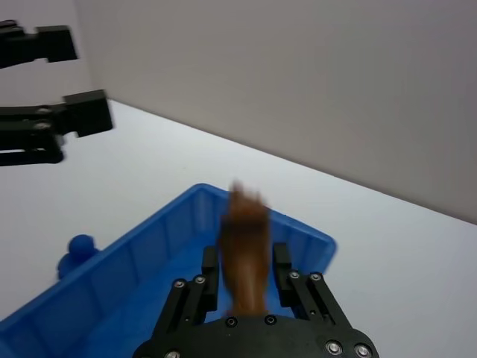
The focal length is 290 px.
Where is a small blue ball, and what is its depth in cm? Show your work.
Location: (79, 246)
Opposite edges: (57, 265), (93, 239)
Apparent size = √((93 - 57)² + (265 - 239)²) = 44 px
Physical size ≈ 4.6 cm
Depth = focal length × physical size / apparent size = 290 × 4.6 / 44 = 30.3 cm
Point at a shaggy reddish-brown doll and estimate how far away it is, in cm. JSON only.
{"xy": [244, 239], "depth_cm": 16.3}
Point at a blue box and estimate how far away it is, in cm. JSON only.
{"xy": [141, 243], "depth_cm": 29.9}
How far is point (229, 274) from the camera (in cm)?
15.5
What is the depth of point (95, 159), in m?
0.538
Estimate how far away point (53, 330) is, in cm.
24.0
